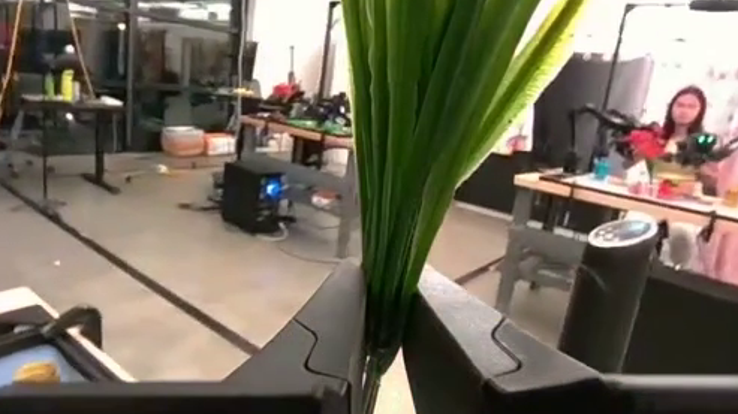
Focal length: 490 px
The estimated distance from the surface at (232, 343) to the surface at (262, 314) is 1.1 ft.
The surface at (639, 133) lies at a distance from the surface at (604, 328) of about 6.3 ft.
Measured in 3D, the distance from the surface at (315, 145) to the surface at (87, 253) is 6.0 ft.
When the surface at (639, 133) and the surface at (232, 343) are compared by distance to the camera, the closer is the surface at (232, 343).
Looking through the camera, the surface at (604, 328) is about 3.5 ft away.
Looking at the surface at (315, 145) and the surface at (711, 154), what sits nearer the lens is the surface at (711, 154).
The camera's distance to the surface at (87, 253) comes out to 9.6 ft.
